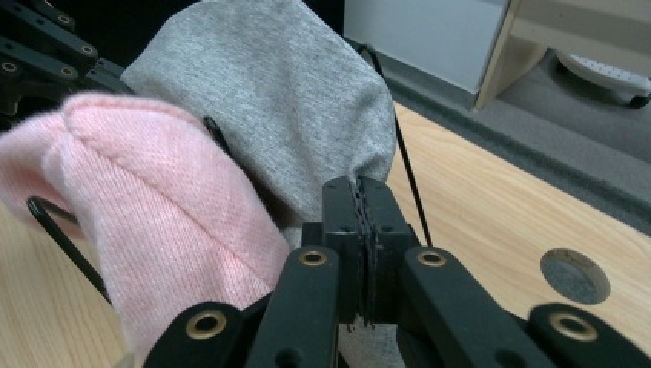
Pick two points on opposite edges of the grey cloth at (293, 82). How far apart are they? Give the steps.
Physical span ≈ 6.5 cm
Opposite edges: (231, 147), (338, 37)
Apparent span = √((338 - 231)² + (147 - 37)²) = 153 px
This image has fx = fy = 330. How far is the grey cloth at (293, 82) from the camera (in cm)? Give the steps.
Distance from the camera = focal length × physical span / apparent span = 330 × 6.5 / 153 = 14.0 cm
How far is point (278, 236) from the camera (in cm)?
10.5
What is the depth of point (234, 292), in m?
0.108
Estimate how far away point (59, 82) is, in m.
0.171
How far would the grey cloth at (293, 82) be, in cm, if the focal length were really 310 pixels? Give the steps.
Distance from the camera = focal length × physical span / apparent span = 310 × 6.5 / 153 = 13.2 cm
